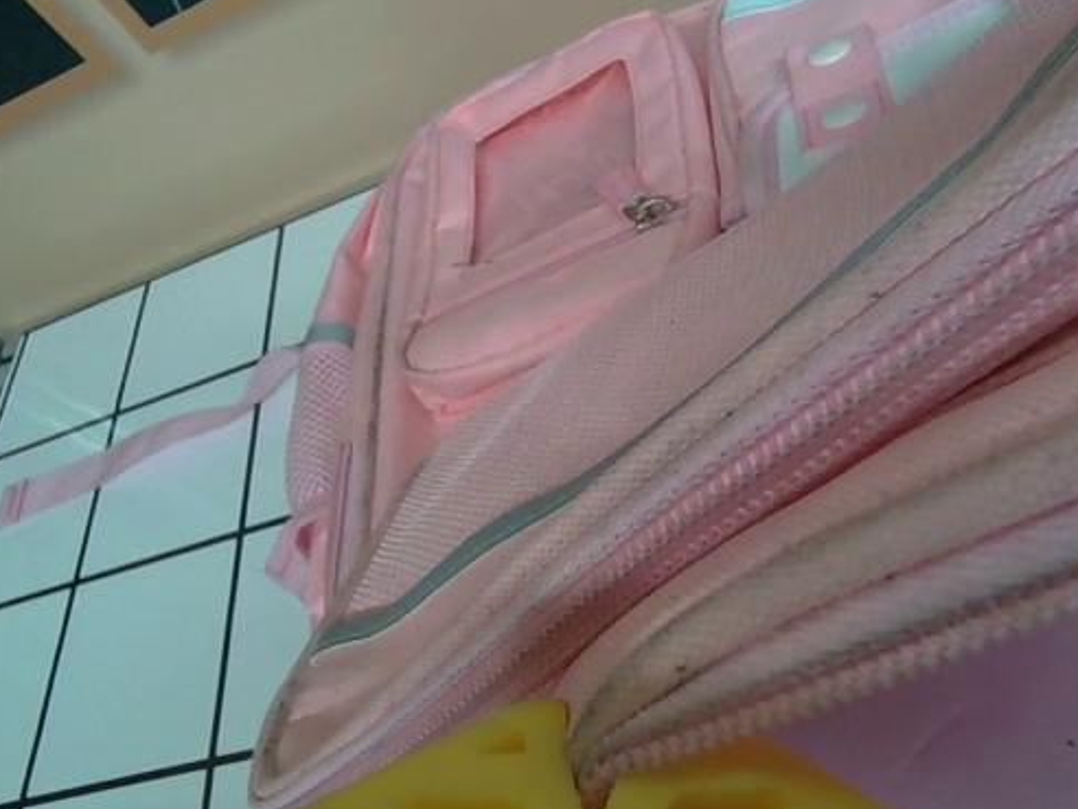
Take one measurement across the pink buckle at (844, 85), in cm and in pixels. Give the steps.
True span ≈ 2.8 cm
Opposite edges: (794, 99), (883, 76)
Span in the image = √((883 − 794)² + (99 − 76)²) = 92 px
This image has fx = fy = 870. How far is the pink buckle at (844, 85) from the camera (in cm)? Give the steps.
Depth = focal length × true span / span in the image = 870 × 2.8 / 92 = 26.5 cm
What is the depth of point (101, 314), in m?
0.532
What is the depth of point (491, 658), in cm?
9.4
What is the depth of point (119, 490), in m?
0.438
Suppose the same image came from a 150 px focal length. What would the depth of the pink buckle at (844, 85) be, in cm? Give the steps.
Depth = focal length × true span / span in the image = 150 × 2.8 / 92 = 4.6 cm
